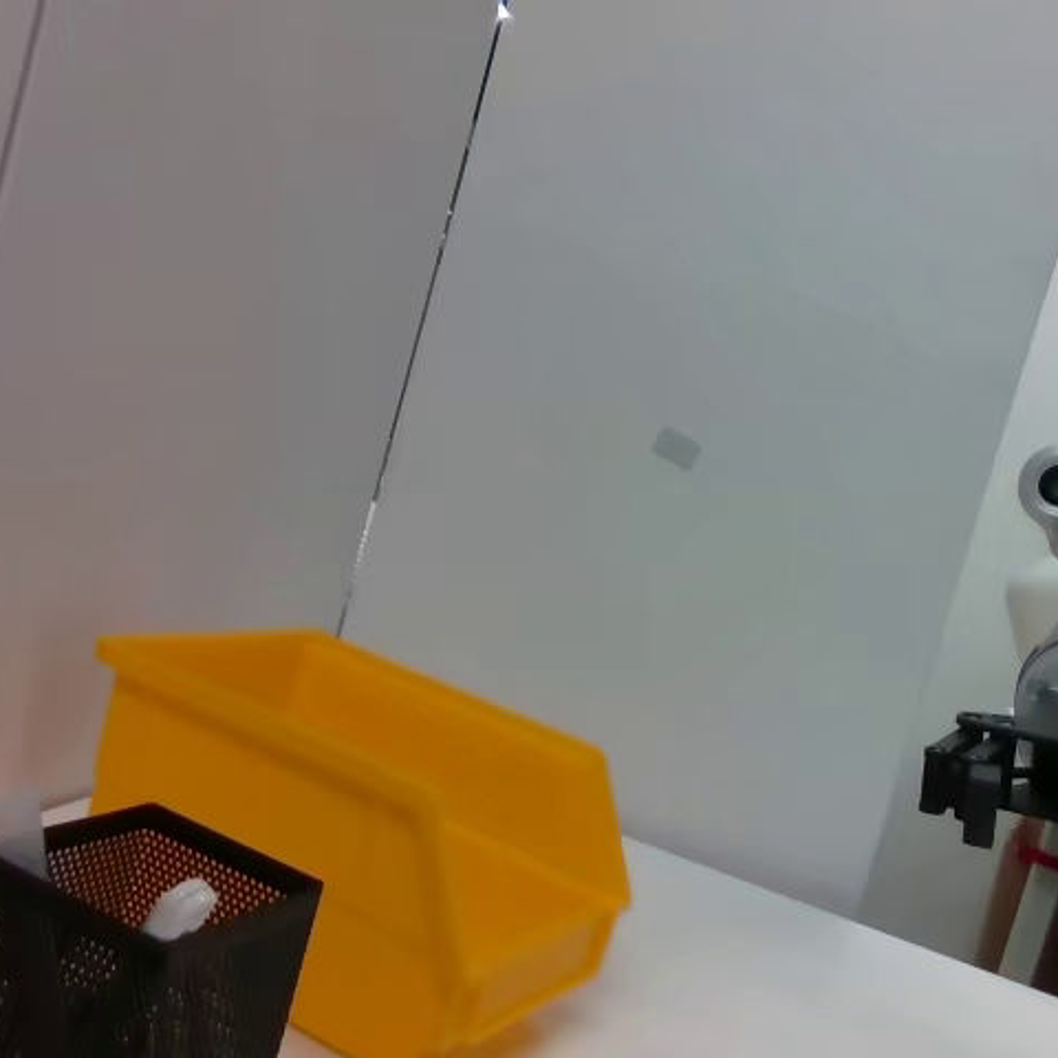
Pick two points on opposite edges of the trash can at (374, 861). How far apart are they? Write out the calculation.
True span ≈ 24.0 cm
Endpoints: (98, 747), (603, 956)
Span in pixels = sqrt((603 - 98)^2 + (956 - 747)^2) = 547 px
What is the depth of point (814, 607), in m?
0.905
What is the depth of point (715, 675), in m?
0.921
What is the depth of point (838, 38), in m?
0.894
